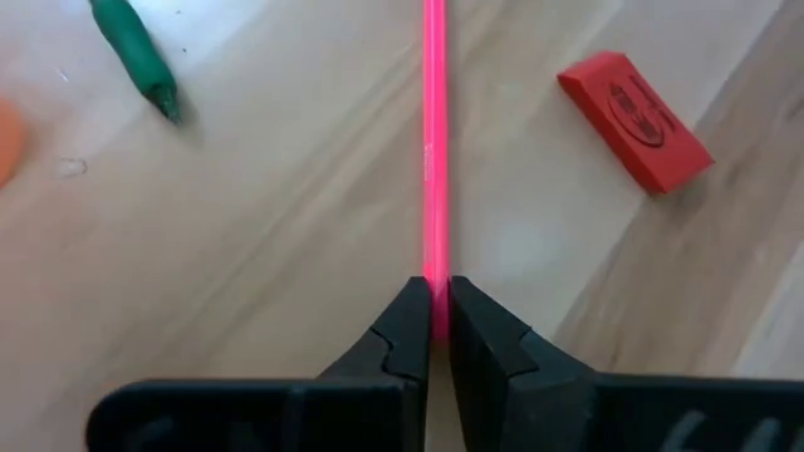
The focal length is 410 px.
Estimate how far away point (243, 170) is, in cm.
11.7
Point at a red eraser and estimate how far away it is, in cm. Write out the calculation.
Location: (635, 119)
Edges: (584, 60), (685, 182)
Size in the image = √((685 - 584)² + (182 - 60)²) = 158 px
Physical size ≈ 4.8 cm
Depth = focal length · physical size / size in the image = 410 · 4.8 / 158 = 12.5 cm
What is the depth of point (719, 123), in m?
0.13
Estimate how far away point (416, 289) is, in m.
0.10
